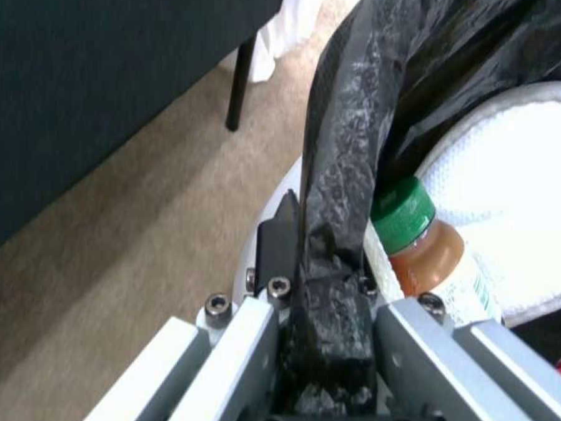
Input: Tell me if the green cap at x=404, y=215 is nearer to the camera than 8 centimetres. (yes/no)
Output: no
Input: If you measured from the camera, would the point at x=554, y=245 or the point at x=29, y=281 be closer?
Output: point at x=554, y=245
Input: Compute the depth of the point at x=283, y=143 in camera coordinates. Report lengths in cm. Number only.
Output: 60.5
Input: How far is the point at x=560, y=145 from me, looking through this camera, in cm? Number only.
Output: 17.6
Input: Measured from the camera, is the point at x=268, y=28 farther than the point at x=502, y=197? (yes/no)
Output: yes
